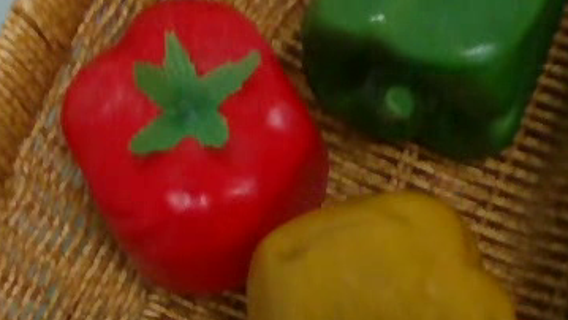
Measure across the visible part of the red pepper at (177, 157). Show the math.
Real size ≈ 5.8 cm
Edges: (98, 206), (293, 88)
Size in the image = √((293 − 98)² + (206 − 88)²) = 228 px
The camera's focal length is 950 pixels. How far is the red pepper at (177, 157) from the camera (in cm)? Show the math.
Distance from the camera = focal length × real size ÷ size in the image = 950 × 5.8 ÷ 228 = 24.2 cm
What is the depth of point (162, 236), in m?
0.239
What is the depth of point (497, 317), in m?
0.176
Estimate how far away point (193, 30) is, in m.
0.246
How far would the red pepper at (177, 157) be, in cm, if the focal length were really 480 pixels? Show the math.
Distance from the camera = focal length × real size ÷ size in the image = 480 × 5.8 ÷ 228 = 12.2 cm
